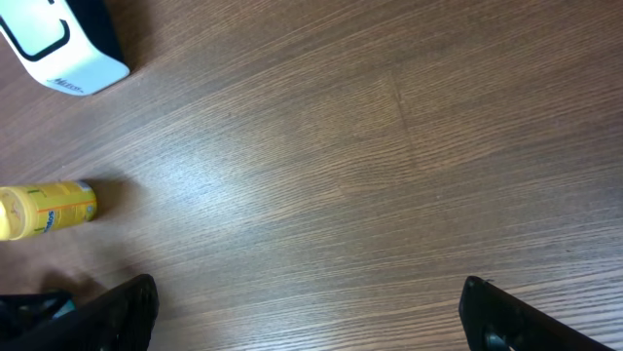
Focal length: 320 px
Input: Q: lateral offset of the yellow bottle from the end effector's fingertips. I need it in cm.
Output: 29.0 cm to the left
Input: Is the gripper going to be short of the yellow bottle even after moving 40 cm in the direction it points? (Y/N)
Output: N
